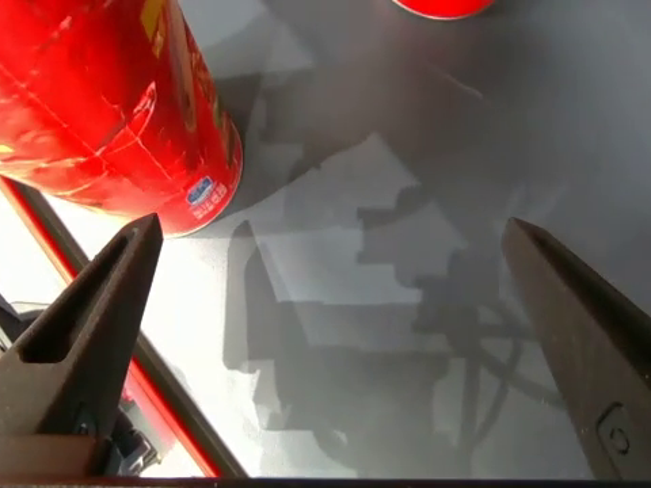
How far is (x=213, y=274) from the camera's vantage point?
0.204 meters

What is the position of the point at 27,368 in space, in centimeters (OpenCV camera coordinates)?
(-4.8, 2.0, 6.9)

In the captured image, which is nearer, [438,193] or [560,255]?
[560,255]

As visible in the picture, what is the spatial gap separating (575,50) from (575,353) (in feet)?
0.669

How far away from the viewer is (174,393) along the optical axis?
197 millimetres

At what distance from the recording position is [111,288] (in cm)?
8.7

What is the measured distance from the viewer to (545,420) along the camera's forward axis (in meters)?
0.203

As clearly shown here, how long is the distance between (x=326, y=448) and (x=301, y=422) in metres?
0.015

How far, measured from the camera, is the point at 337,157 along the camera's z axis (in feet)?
0.698

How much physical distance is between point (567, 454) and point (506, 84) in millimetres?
177

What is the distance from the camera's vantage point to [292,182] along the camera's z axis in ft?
0.689

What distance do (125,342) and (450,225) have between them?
160 millimetres

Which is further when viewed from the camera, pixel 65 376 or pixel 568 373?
pixel 568 373

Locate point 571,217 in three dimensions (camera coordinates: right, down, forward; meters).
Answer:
(0.119, -0.013, 0.220)

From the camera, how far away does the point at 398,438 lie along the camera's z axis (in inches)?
7.76

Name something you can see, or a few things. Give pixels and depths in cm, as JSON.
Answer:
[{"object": "smooth grey metal shelf", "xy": [414, 176], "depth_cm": 21.5}]

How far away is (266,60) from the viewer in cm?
21.5

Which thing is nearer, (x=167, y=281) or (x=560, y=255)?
(x=560, y=255)
